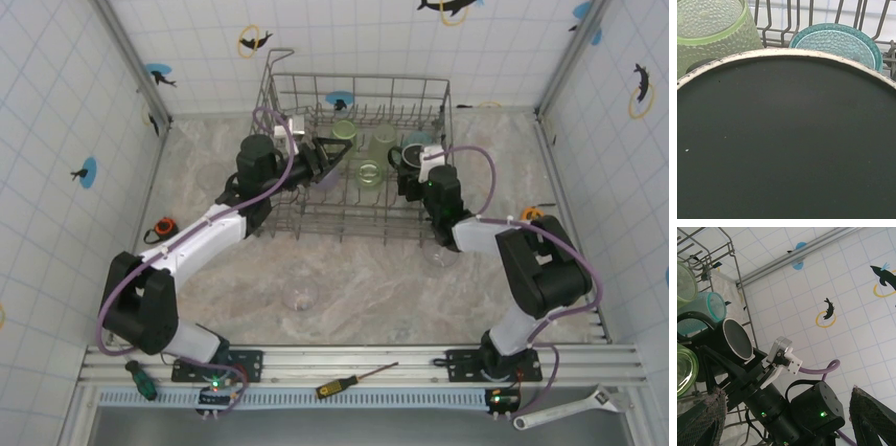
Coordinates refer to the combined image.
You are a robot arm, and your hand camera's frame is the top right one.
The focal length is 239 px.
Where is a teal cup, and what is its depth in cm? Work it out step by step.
Position in the image: (838, 45)
Edges: (799, 31), (881, 53)
Apparent size = sqrt((881 - 799)**2 + (53 - 31)**2) = 85 px
Actual size ~ 4.9 cm
Distance from the camera = focal length * actual size / apparent size = 239 * 4.9 / 85 = 13.8 cm
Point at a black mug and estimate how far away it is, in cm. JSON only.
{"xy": [792, 145], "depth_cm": 8.2}
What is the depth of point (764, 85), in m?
0.101
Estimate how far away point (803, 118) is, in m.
0.091
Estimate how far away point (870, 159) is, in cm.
7.8
